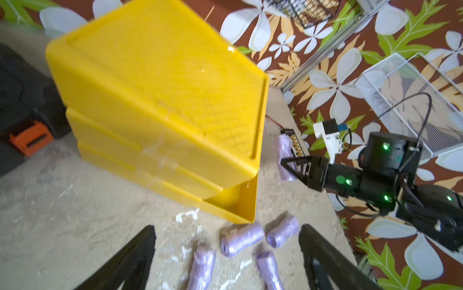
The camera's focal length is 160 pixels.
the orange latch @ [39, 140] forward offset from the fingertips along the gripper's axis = 14.4 cm.
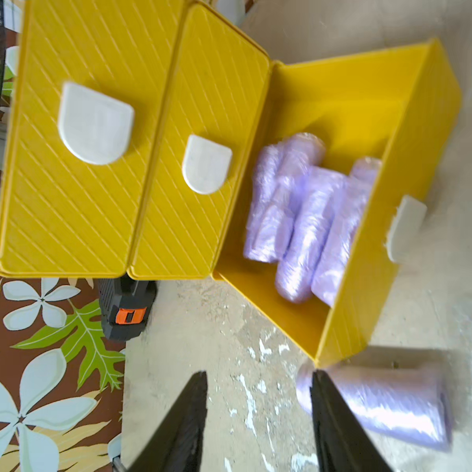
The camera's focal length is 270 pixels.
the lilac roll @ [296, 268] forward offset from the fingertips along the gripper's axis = 12.7 cm.
